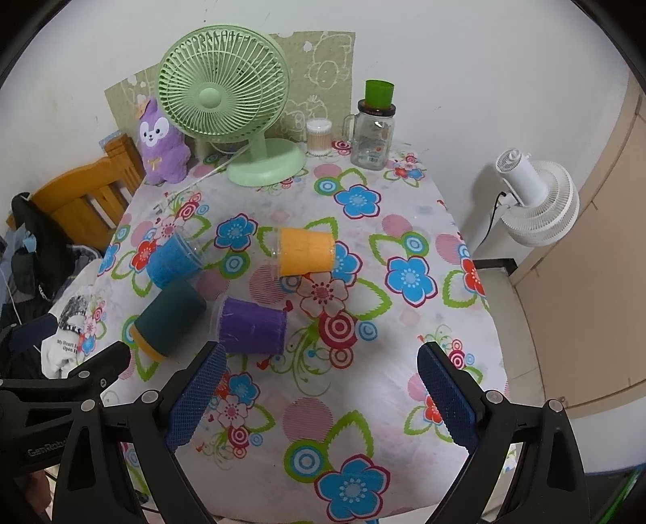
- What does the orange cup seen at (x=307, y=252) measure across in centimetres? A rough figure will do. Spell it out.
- Seven centimetres
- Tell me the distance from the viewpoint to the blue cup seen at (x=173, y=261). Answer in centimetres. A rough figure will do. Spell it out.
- Thirty centimetres
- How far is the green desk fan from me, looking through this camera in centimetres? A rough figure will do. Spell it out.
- Thirty centimetres
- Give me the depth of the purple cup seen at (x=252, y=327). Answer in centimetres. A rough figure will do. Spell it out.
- Twenty-five centimetres
